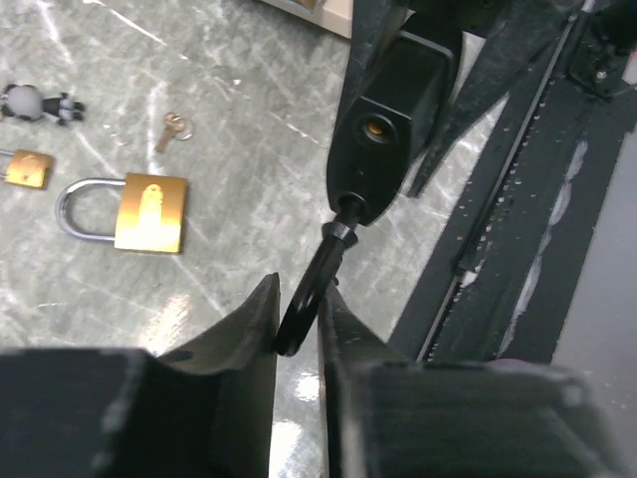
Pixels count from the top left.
<question>From this vantage point, how far off is point 353,44 (inches)?</question>
<answer>approximately 5.1 in</answer>
<question>Tell me the distance between the camera and point 138,94. Give it in inches.</question>
<answer>approximately 14.2 in</answer>
<question>Tell me how far into the scene point 459,309 sits, measured from the camera. Give it in inches.</question>
<answer>approximately 15.0 in</answer>
<question>Compute the depth of point 610,312 in camera coordinates. Give it in inches.</question>
<answer>approximately 16.2 in</answer>
